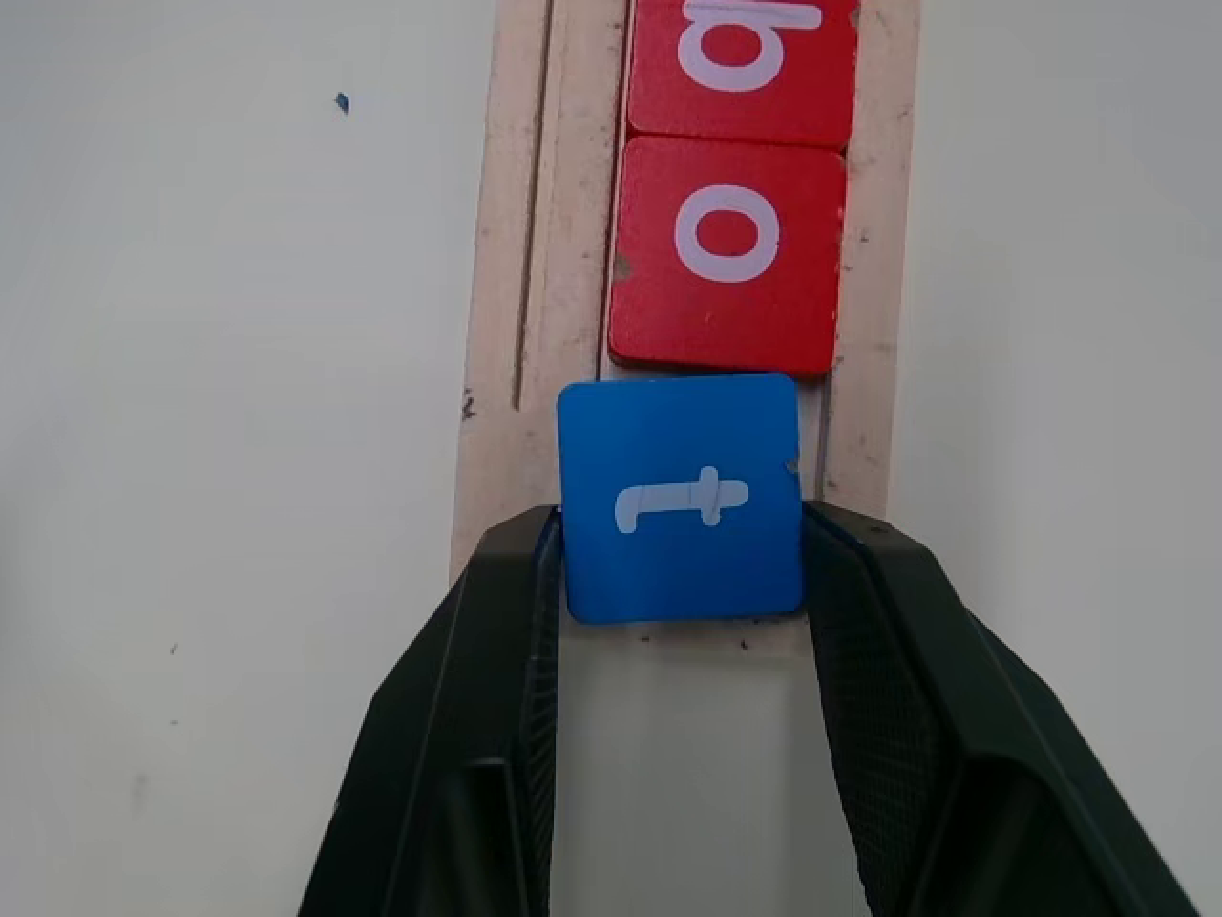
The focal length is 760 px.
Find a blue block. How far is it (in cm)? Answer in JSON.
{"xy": [680, 505], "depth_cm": 9.0}
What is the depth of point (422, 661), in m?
0.067
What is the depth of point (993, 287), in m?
0.110
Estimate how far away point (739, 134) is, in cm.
9.8
